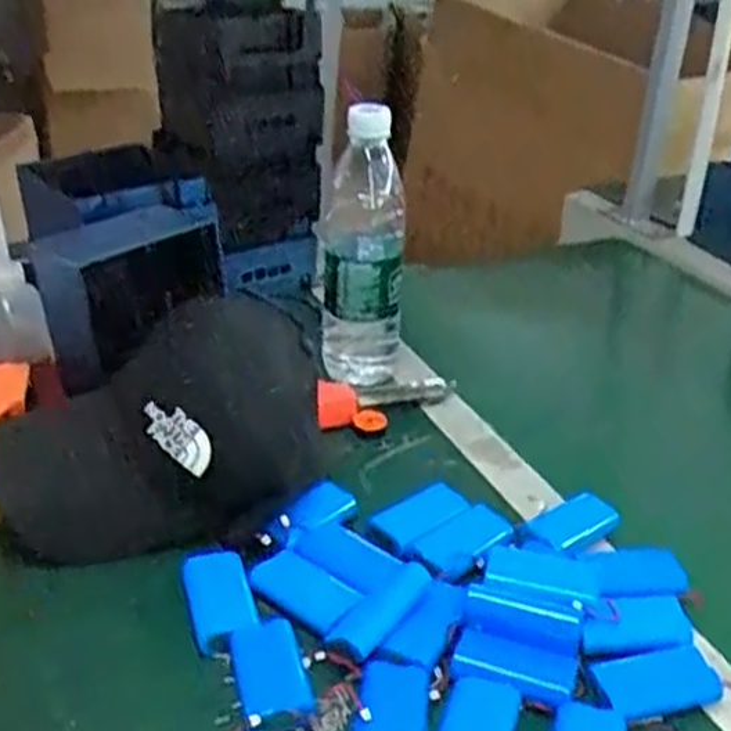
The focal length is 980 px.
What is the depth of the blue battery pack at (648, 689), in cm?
54.8
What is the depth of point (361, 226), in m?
0.79
